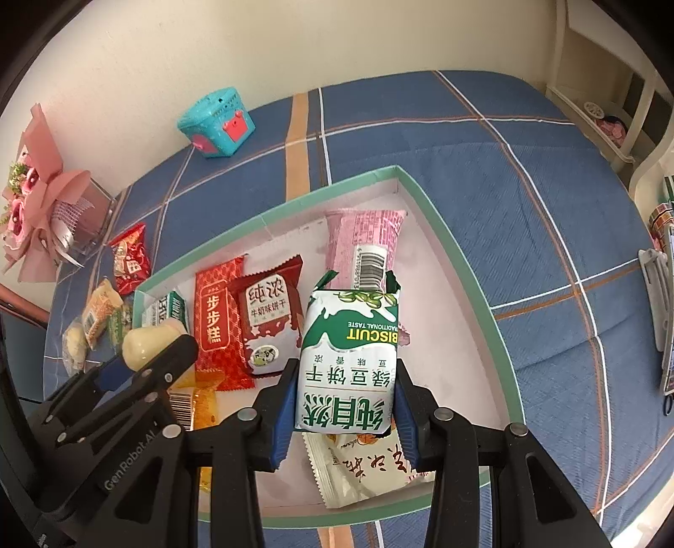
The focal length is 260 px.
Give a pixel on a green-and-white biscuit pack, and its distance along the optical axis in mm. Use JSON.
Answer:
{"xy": [349, 358], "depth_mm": 100}

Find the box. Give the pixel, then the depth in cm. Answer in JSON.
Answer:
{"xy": [455, 269], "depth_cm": 16.2}

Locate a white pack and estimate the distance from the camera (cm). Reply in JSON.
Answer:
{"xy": [362, 468], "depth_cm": 12.9}

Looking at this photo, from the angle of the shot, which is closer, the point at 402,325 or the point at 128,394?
the point at 128,394

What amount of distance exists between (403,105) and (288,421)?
13.73 inches

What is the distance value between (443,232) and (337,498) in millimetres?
189

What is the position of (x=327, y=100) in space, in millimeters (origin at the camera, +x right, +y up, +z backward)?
(-19, 281, -296)

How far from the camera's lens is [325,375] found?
99 millimetres

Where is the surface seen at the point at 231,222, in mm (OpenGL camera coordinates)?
(-113, 76, -245)

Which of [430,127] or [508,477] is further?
[430,127]

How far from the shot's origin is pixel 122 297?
259 millimetres

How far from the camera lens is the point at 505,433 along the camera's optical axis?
6.3 cm

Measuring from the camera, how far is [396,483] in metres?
0.121

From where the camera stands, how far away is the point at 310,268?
20.4 centimetres

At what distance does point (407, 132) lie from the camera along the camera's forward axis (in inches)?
9.21

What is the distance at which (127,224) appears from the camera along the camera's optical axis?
1.062ft

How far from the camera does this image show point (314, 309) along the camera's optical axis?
0.106m

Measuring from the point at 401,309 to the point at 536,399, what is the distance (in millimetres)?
121

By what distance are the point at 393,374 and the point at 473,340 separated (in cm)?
8.8

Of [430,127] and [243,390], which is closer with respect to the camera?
[243,390]
